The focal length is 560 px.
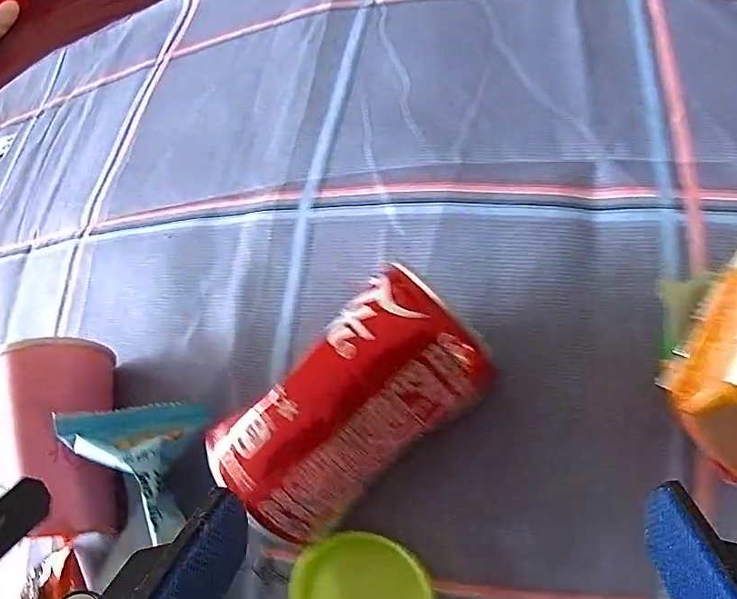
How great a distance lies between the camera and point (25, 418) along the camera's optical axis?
0.688ft

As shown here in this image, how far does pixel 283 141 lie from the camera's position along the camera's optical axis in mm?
293

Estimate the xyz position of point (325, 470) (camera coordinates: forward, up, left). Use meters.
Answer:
(0.164, -0.051, 0.014)

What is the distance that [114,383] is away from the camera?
0.274 metres

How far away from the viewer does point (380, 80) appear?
0.286 metres

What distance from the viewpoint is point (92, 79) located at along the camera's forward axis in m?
0.421

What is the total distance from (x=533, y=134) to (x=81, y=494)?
25.7 centimetres

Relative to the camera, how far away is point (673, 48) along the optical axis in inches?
9.21

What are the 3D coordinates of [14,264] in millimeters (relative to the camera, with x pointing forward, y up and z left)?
(361, 32, 270)

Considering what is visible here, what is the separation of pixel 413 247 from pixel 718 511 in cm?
16.2

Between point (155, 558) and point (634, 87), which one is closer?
point (155, 558)

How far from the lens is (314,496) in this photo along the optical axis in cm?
16.5

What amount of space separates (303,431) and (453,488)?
0.068 m

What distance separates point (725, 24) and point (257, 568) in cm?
35.4

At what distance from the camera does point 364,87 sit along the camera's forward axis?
0.944 feet

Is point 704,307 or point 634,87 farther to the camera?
point 634,87

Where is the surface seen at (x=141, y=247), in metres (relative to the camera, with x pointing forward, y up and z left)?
(0.303, 0.031, 0.131)

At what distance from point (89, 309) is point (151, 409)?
0.407 feet

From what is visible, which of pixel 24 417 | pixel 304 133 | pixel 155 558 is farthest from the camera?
pixel 304 133

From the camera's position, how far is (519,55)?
0.862 ft

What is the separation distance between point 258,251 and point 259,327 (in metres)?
0.040

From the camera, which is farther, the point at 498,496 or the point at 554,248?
the point at 554,248

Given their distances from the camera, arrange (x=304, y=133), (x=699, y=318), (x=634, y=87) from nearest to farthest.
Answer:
(x=699, y=318)
(x=634, y=87)
(x=304, y=133)
